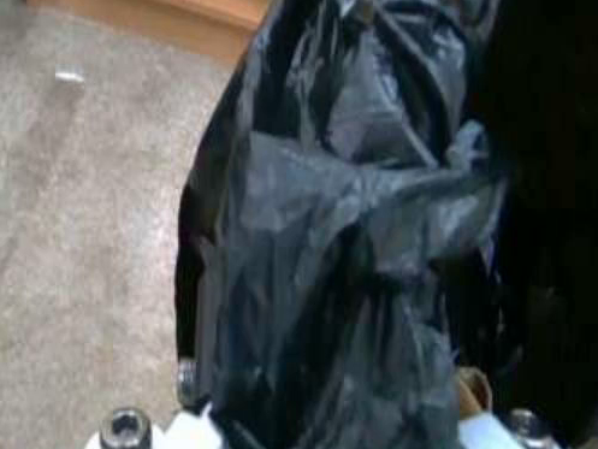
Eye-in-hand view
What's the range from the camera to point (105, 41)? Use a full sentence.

Point (105, 41) appears at a camera distance of 89.1 cm.

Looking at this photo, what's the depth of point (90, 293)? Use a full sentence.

The depth of point (90, 293) is 62.1 cm.

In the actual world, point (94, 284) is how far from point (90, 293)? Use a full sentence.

The distance of point (94, 284) from point (90, 293) is about 1.0 cm.

